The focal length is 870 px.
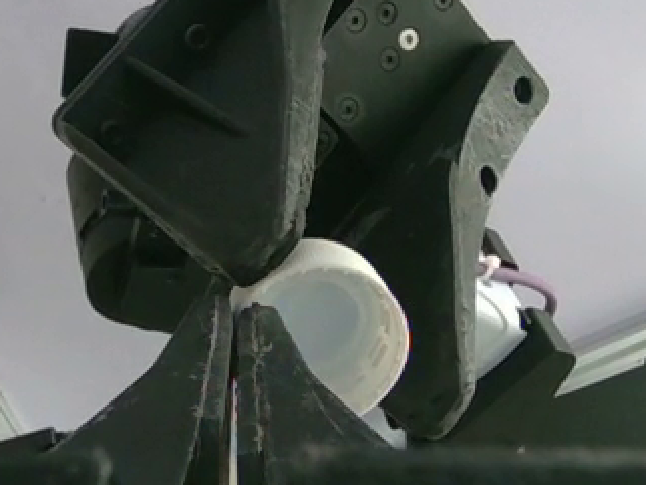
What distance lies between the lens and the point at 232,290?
0.146m

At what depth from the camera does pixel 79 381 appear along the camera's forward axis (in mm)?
819

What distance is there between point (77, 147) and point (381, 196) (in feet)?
0.257

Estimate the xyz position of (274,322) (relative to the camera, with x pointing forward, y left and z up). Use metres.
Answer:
(0.125, 0.007, -0.011)

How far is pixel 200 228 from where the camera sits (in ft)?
0.519

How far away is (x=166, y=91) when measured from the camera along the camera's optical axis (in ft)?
0.628

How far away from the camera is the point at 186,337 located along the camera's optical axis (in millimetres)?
118

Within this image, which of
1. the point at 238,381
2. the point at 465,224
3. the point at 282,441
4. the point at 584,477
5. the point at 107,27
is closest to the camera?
the point at 584,477

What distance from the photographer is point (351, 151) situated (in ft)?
0.777

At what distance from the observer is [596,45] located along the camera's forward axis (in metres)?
0.794

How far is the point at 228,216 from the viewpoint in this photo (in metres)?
0.156

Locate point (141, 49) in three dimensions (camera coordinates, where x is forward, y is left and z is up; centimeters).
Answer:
(19.6, 4.2, 4.4)

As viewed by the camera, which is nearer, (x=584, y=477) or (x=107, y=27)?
(x=584, y=477)

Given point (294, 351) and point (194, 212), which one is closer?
point (294, 351)

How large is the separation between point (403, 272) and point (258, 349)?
8.8cm

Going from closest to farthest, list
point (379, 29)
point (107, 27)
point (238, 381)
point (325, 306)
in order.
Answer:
point (238, 381) → point (325, 306) → point (379, 29) → point (107, 27)

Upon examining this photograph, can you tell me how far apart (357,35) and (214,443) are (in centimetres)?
16.4

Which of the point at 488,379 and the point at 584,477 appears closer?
the point at 584,477

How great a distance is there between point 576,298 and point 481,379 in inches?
16.89

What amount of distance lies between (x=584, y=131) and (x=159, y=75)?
69.0 cm

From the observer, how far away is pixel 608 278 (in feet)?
2.884

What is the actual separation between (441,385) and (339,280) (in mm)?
39

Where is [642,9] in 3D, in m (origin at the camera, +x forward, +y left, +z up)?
(0.791, -0.282, 0.208)
